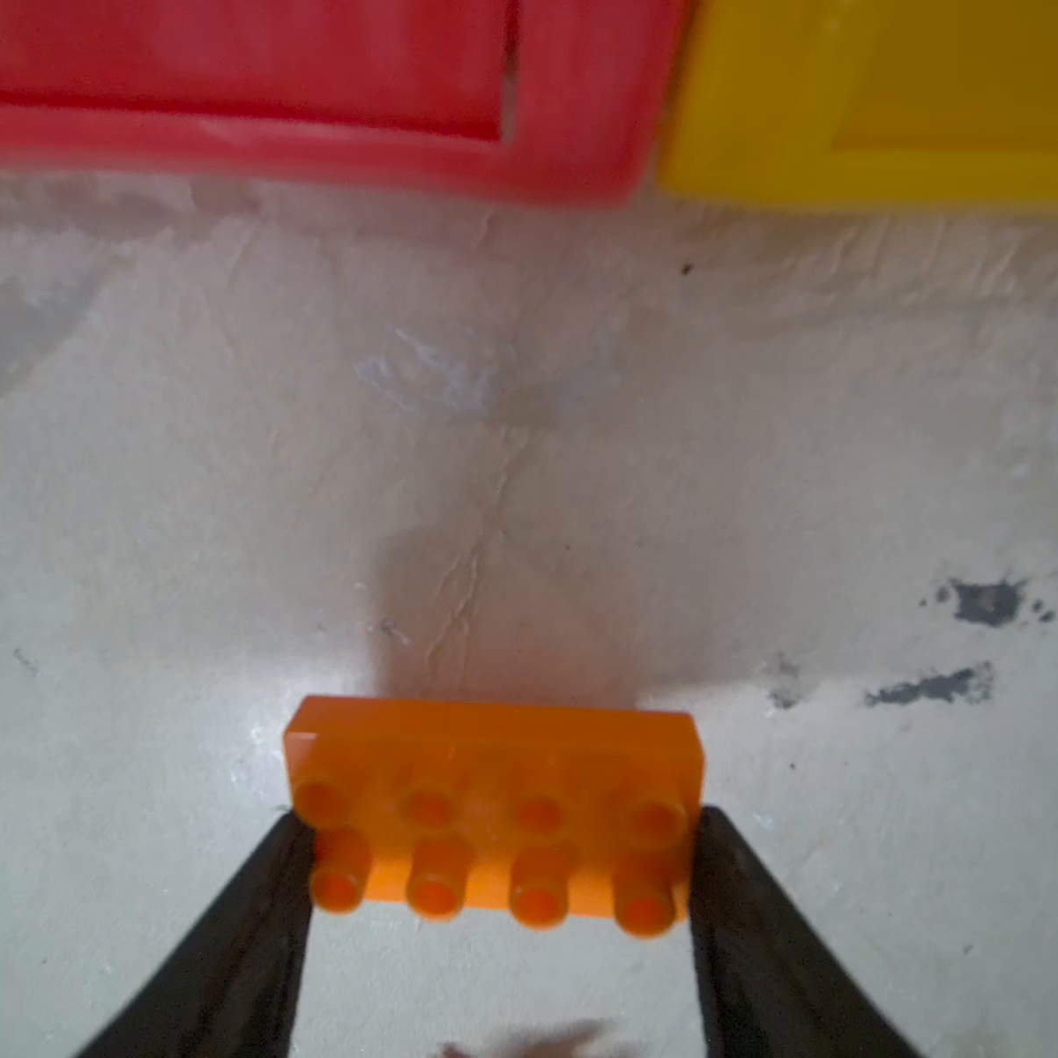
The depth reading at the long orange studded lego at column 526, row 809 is 3.5 inches.
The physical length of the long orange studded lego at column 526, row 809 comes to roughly 2.4 inches.
